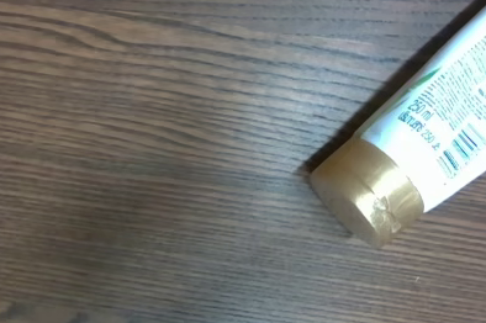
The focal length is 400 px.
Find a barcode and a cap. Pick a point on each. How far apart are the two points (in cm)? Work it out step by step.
Barcode: pixel (469, 142), depth ≈ 17.0 cm
Cap: pixel (363, 185), depth ≈ 17.2 cm
Offset across the image ≈ 4.9 cm
Depth offset = 17.2 - 17.0 = 0.2 cm
Total distance = √(offset across the image² + depth offset²) = √(4.9² + 0.2²) = 4.9 cm
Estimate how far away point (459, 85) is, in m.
0.17
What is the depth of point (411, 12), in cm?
20.1
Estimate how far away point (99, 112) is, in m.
0.21
